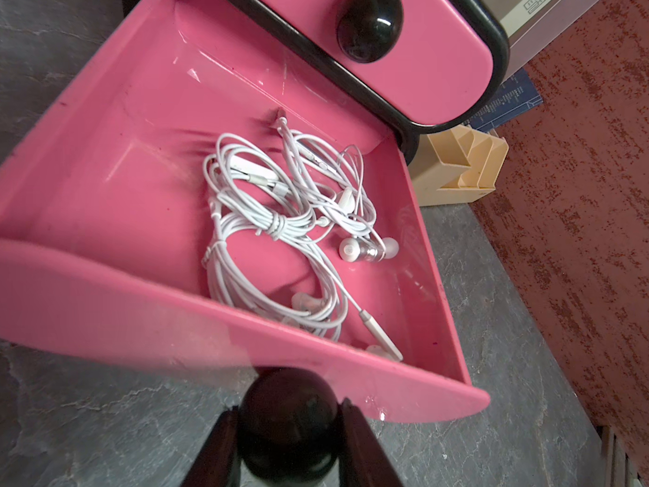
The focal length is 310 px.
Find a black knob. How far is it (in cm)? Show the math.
Position in the image: (369, 24)
Edges: (339, 16), (401, 27)
Apparent size = √((401 - 339)² + (27 - 16)²) = 63 px
Physical size ≈ 2.5 cm
Distance from the camera = focal length × physical size / apparent size = 310 × 2.5 / 63 = 12.3 cm
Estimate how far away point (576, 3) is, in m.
0.292
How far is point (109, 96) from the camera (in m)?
0.114
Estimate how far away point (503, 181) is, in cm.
59.7
